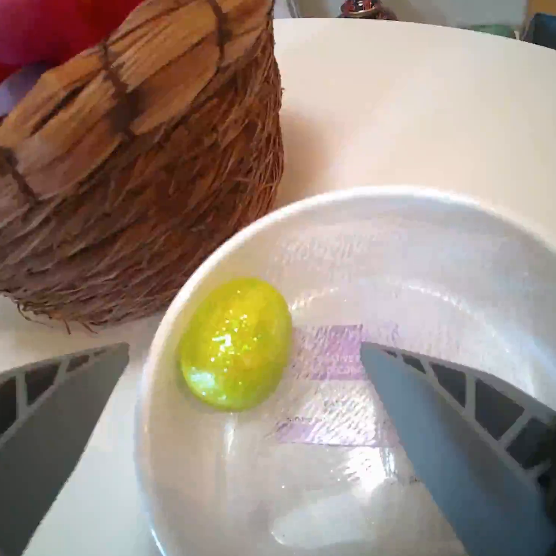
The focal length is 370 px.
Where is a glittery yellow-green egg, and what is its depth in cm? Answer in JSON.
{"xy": [236, 344], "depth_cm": 11.0}
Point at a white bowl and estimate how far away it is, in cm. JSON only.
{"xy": [500, 245], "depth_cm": 10.9}
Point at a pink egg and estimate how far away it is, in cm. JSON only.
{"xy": [20, 10], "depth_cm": 11.1}
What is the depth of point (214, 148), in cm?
14.2
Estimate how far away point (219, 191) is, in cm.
15.7
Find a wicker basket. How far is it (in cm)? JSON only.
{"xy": [102, 171], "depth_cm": 11.7}
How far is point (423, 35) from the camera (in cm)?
27.4
